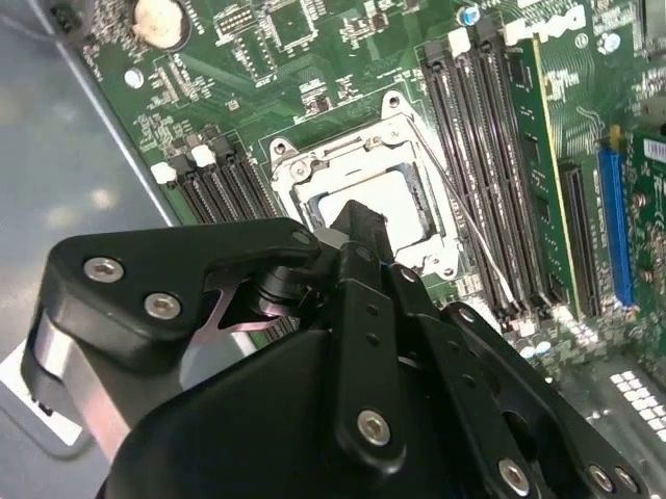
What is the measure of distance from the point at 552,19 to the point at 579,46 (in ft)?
0.058

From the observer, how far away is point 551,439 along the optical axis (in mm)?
87

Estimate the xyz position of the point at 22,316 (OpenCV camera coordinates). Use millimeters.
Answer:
(-87, 20, 115)

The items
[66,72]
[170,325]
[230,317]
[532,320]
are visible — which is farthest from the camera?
[532,320]

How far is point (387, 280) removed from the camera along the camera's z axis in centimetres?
12.4

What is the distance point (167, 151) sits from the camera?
19.7cm

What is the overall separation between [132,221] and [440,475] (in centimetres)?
16.1

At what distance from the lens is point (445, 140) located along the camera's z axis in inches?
7.59

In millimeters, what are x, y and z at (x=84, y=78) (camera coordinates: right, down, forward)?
(-108, -74, 179)

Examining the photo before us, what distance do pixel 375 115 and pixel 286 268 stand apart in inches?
4.36

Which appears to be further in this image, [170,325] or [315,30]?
[315,30]

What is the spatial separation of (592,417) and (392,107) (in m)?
0.216

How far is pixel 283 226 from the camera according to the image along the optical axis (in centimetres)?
11.3

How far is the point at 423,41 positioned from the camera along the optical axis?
17.6 centimetres

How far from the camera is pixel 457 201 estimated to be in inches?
8.12

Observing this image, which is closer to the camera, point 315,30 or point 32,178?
point 32,178

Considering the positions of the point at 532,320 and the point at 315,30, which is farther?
the point at 532,320

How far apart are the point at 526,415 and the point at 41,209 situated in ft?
0.509

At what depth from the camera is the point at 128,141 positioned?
0.193m

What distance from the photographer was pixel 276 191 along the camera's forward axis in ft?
0.668

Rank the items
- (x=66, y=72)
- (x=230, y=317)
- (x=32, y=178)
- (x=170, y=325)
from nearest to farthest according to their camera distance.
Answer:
1. (x=170, y=325)
2. (x=230, y=317)
3. (x=32, y=178)
4. (x=66, y=72)

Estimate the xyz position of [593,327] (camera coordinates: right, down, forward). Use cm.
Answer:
(15.7, 4.8, 24.4)

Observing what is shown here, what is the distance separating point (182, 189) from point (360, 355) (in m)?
0.156
